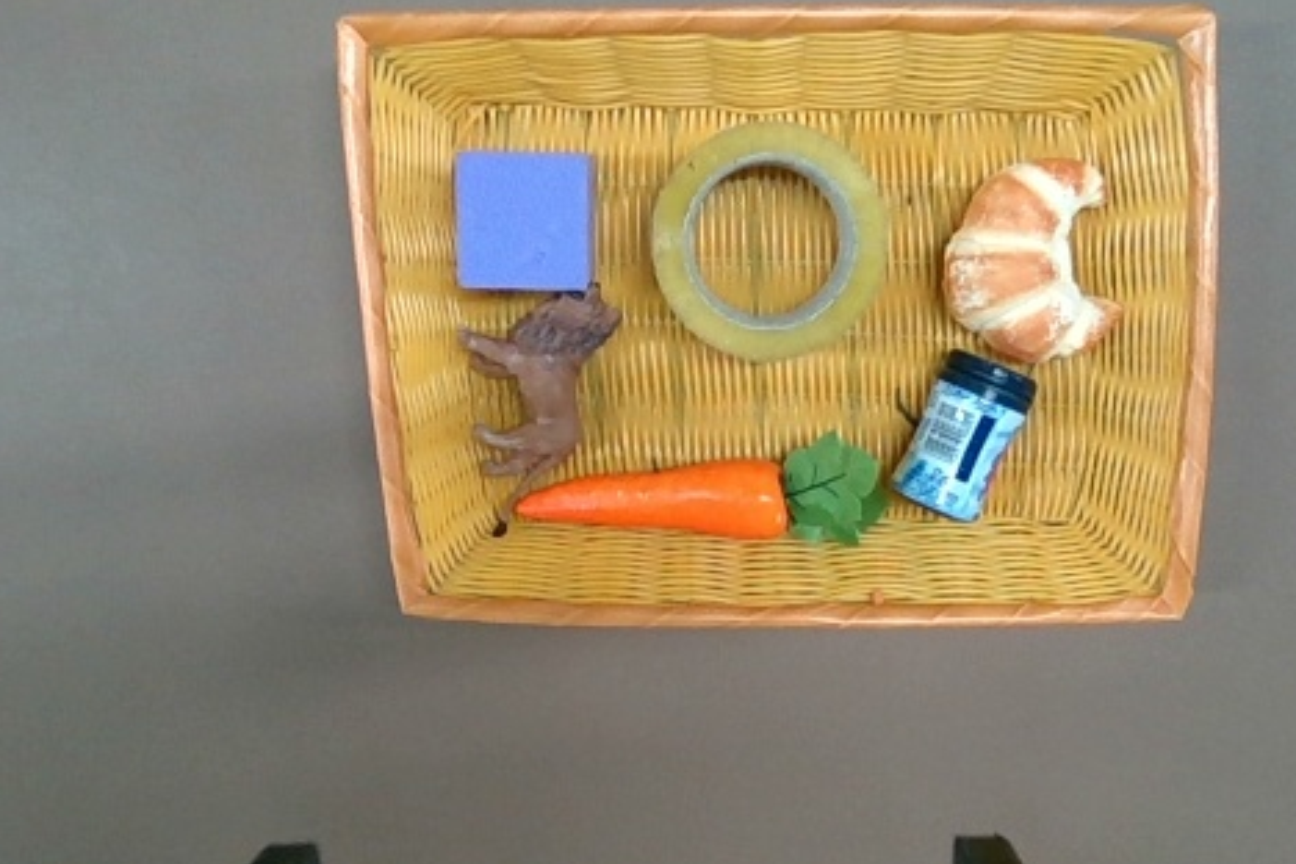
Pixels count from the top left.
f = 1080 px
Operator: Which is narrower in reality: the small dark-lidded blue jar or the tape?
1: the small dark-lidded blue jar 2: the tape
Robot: 1
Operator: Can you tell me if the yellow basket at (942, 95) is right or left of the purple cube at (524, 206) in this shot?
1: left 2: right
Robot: 2
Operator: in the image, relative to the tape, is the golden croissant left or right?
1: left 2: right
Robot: 2
